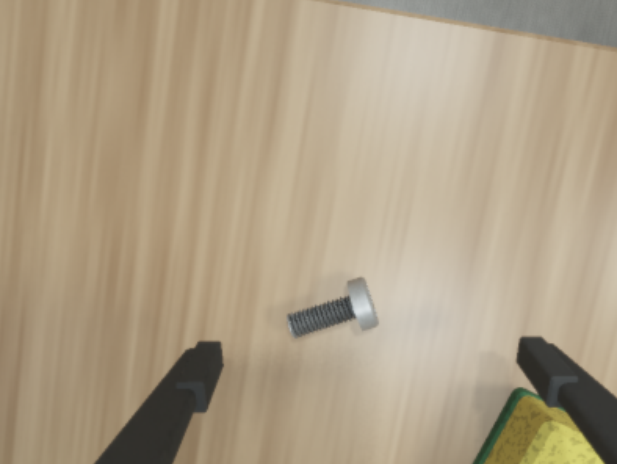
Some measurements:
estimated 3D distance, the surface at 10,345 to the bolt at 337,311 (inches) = 4.2
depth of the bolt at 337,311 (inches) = 5.4
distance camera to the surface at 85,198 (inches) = 6.1
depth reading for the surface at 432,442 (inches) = 5.7
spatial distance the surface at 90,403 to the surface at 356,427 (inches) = 3.4
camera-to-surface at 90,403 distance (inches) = 6.2
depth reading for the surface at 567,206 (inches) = 5.5
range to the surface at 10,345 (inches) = 6.3
